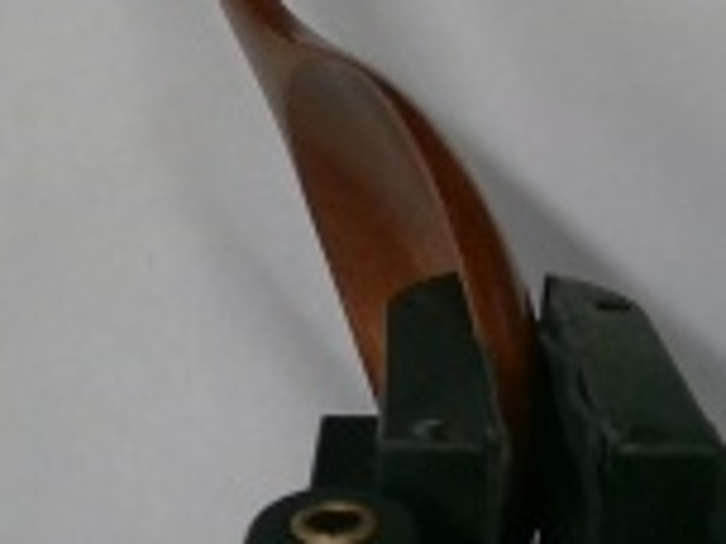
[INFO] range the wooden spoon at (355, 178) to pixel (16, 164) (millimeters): 83
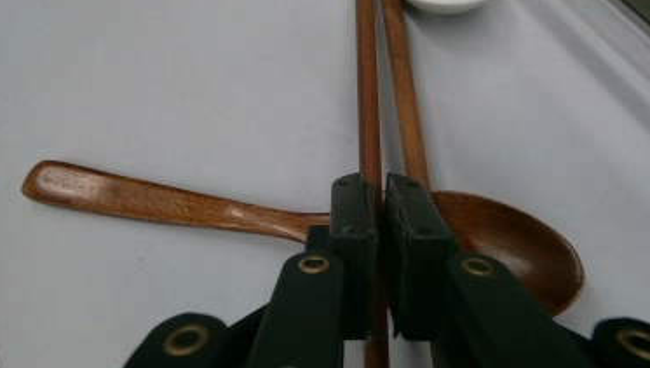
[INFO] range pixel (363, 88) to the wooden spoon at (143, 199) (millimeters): 83
